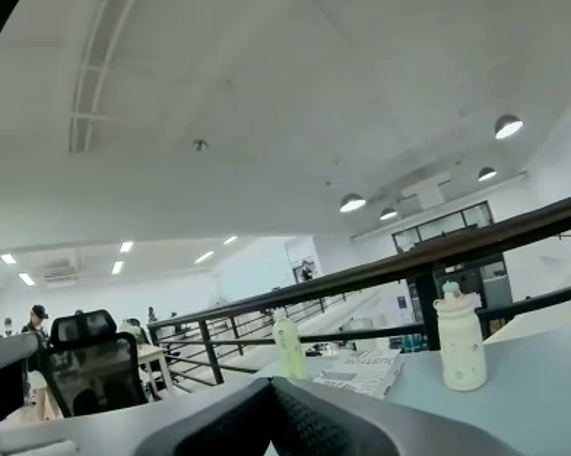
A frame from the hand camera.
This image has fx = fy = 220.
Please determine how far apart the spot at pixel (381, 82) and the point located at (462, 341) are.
3.83 m.

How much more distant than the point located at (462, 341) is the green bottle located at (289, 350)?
0.19 m.

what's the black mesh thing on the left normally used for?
sitting on

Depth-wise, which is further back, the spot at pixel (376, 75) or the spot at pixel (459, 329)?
The spot at pixel (376, 75).

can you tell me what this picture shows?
a tilted view of a bright, white-walled indoor space with a table holding a couple of pale bottles and a printed packet or paper, with a dark railing behind it and an office chair off to the left.

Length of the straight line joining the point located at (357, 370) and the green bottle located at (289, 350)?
0.17 m.

